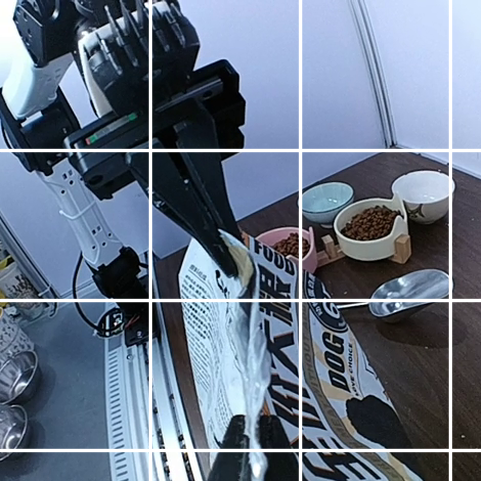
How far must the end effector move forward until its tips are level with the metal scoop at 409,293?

around 29.3 cm

